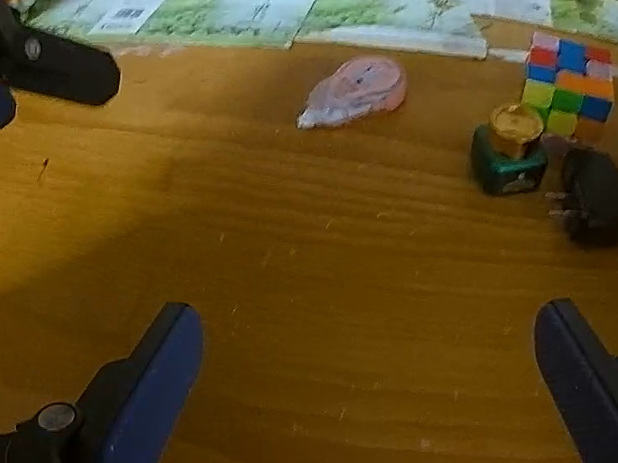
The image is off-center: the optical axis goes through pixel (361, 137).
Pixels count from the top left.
Input: Roughly where is the pink packet relative to the camera, in centimeters? Use x right, y down, z forward for the axes and give x, y, z.
Output: [-0.9, -4.7, 34.0]
Input: Find the black plug adapter in the camera frame (x right, y down, z forward) and report its coordinates in centimeters.
Output: [12.3, 2.0, 26.6]
Input: What is the position of the gold lid expressed in the camera frame? Axes: x right, y down, z forward. Answer in centimeters.
Output: [7.8, -1.0, 28.4]
